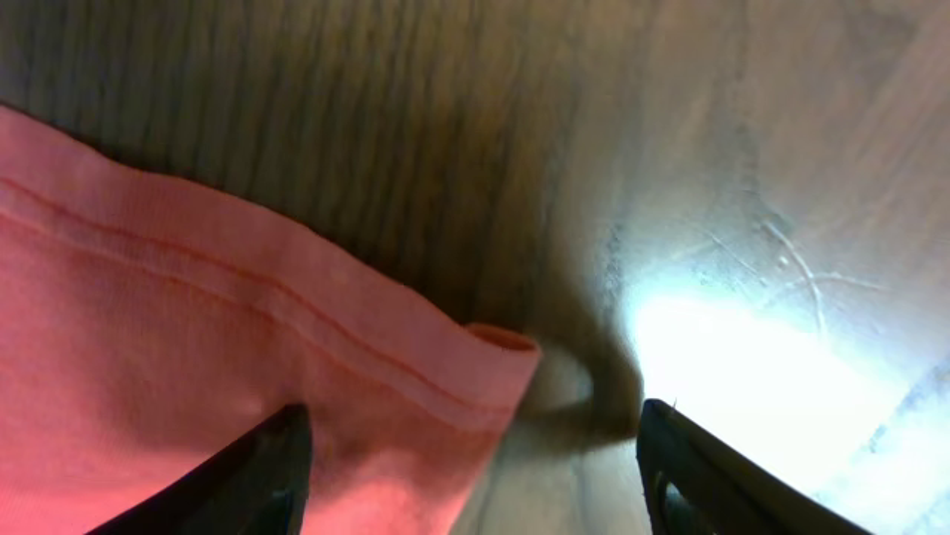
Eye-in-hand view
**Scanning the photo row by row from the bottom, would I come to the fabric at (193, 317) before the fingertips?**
No.

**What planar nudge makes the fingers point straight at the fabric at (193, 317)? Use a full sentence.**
The lateral and vertical move bringing the gripper in line with the fabric is 5.4 cm left and 2.3 cm up.

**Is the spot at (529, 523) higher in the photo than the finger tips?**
No.

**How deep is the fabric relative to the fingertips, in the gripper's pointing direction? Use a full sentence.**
Measured along the approach axis, the fingertips are short of the fabric by 0.9 cm.

